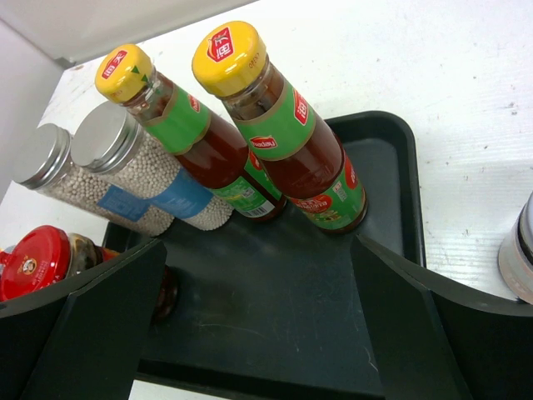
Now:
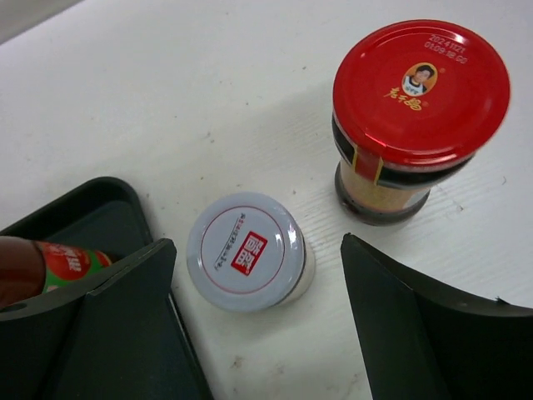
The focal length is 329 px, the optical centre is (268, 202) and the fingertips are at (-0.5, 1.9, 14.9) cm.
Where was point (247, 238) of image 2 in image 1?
out of view
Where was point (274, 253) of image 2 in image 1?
out of view
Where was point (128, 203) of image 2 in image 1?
[393, 146]
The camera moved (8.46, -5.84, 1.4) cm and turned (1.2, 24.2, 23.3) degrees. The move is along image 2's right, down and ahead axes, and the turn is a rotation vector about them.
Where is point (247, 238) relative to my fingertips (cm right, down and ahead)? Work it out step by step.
In image 1: out of view, so can't triangulate
Depth by eye ≈ 16.8 cm
Right of the camera = (x − centre x) × depth ÷ focal length = (247 − 268) × 16.8 ÷ 329 = -1.1 cm
Down from the camera = (y − centre y) × depth ÷ focal length = (238 − 202) × 16.8 ÷ 329 = 1.8 cm
Offset = (right, down, depth) − fingertips = (-1.1, 1.8, 16.8) − (-0.5, 1.9, 14.9) = (-0.6, -0.1, 1.9) cm
Between the fingers? maybe
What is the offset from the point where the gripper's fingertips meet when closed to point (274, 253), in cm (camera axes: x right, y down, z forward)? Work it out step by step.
In image 1: out of view, so can't triangulate
Depth by eye ≈ 16.3 cm
Right of the camera = (x − centre x) × depth ÷ focal length = (274 − 268) × 16.3 ÷ 329 = 0.3 cm
Down from the camera = (y − centre y) × depth ÷ focal length = (253 − 202) × 16.3 ÷ 329 = 2.5 cm
Offset = (right, down, depth) − fingertips = (0.3, 2.5, 16.3) − (-0.5, 1.9, 14.9) = (0.8, 0.6, 1.4) cm
Between the fingers? maybe
